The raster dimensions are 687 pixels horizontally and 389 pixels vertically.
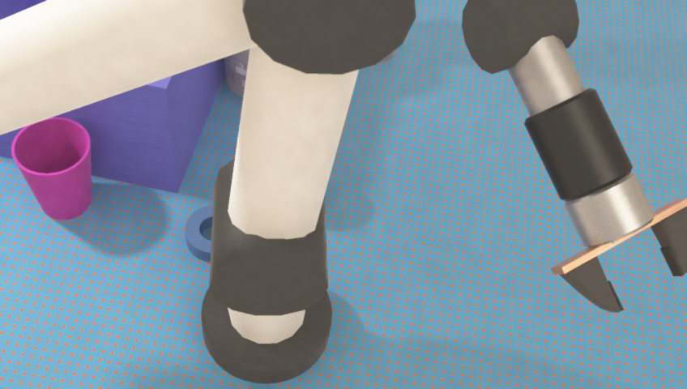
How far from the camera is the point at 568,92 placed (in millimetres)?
679

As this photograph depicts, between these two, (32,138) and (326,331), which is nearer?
(326,331)

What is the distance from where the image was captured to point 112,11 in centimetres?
56.2

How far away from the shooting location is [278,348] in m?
0.858

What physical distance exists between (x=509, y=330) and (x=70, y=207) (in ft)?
1.589

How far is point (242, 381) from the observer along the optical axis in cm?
87.2

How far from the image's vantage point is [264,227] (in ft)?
2.312

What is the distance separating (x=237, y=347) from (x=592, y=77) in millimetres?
614

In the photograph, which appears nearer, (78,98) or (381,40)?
(381,40)

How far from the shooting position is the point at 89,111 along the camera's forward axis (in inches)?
36.12

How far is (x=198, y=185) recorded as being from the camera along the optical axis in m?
1.011

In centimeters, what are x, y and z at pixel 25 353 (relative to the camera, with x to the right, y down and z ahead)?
(-31.2, 15.6, 87.0)

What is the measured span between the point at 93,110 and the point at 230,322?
262 millimetres

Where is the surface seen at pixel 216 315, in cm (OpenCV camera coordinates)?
(-12.5, 11.9, 87.3)

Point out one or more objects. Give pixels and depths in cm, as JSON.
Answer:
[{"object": "cup", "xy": [55, 155], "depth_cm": 96.5}]

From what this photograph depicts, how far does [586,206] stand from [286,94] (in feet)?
0.837

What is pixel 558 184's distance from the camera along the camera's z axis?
0.695 meters

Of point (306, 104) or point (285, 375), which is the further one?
point (285, 375)
